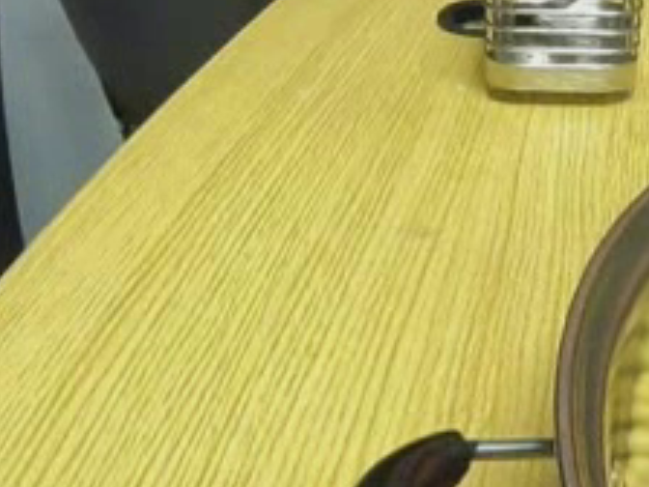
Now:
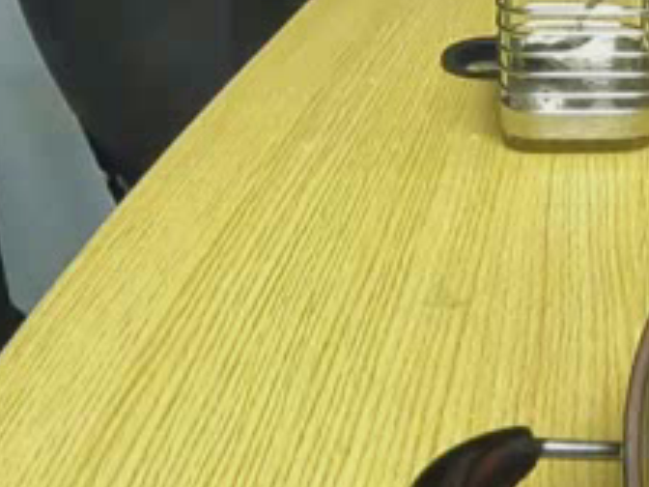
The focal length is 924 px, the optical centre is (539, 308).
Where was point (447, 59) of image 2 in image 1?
[443, 17]
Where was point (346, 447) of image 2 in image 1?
[316, 352]
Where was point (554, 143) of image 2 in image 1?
[535, 95]
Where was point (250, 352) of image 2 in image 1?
[237, 267]
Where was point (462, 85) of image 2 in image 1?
[453, 41]
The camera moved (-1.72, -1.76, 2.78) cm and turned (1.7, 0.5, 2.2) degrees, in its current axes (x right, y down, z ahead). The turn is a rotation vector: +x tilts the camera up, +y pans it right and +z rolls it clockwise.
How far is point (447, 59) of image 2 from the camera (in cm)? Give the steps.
Same point in image 1: (443, 17)
Lens distortion: too large to triangulate
Depth ≈ 45.7 cm
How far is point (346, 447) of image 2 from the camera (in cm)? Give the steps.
Same point in image 1: (316, 352)
Lens distortion: too large to triangulate
Depth ≈ 24.4 cm
